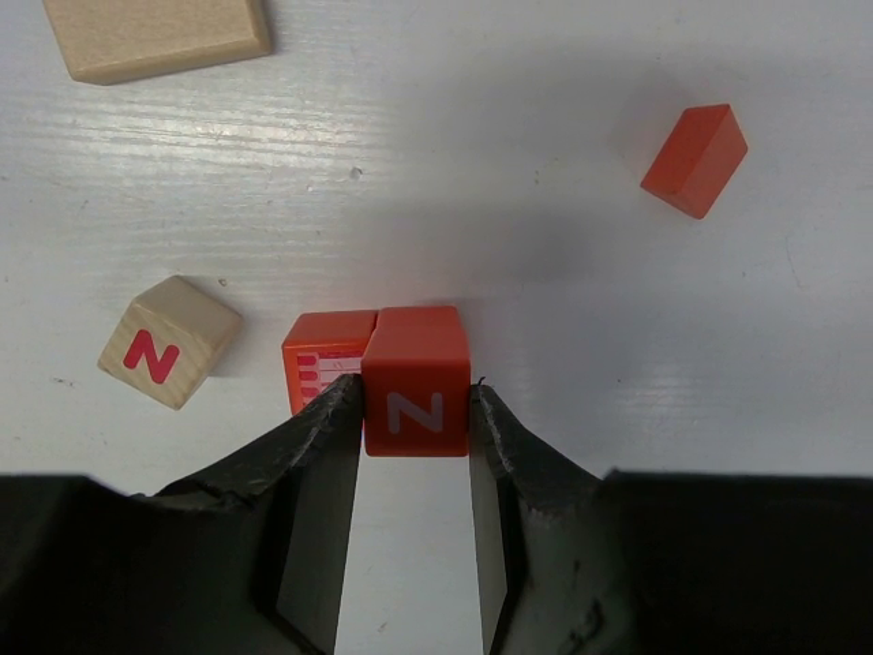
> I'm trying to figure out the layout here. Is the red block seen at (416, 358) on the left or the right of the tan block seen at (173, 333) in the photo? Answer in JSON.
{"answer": "right"}
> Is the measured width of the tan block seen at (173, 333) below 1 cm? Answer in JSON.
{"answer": false}
